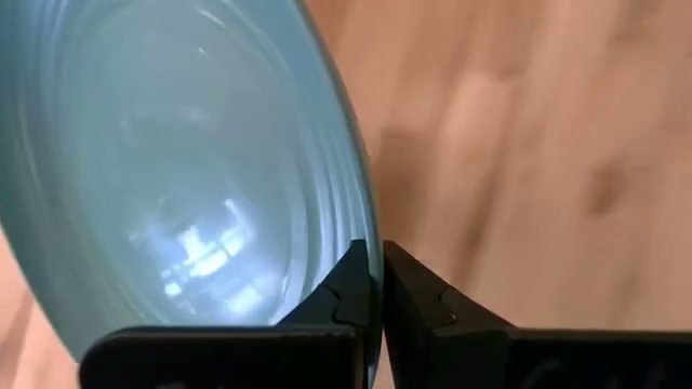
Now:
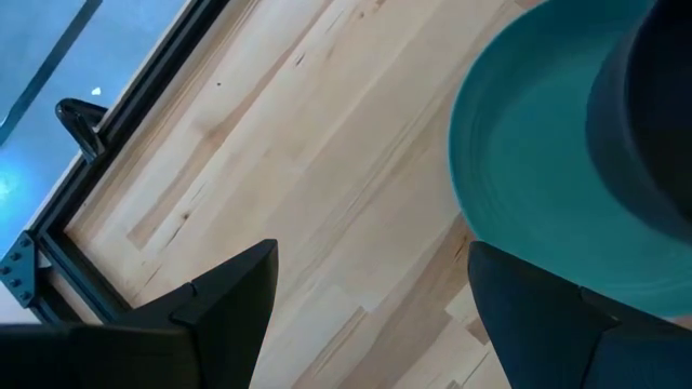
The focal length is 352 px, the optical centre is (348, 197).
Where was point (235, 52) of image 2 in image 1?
out of view
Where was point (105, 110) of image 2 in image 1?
out of view
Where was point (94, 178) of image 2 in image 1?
out of view
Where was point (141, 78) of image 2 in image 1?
out of view
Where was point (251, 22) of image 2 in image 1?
out of view
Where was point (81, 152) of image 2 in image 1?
out of view
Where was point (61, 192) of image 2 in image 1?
out of view
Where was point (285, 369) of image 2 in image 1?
out of view
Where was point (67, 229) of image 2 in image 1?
out of view
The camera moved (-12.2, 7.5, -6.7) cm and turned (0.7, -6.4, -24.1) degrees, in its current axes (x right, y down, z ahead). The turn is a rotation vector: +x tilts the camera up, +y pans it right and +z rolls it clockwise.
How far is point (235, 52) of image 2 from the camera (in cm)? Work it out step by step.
Match in image 1: out of view, so can't triangulate
Estimated depth ≈ 36.6 cm
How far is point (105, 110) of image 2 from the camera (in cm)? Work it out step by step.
Match in image 1: out of view, so can't triangulate
Estimated depth ≈ 41.5 cm
